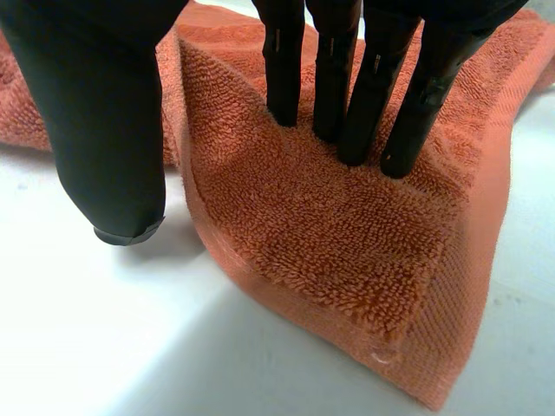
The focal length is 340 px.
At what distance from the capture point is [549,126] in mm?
219

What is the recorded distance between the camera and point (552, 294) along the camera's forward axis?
12.2 centimetres
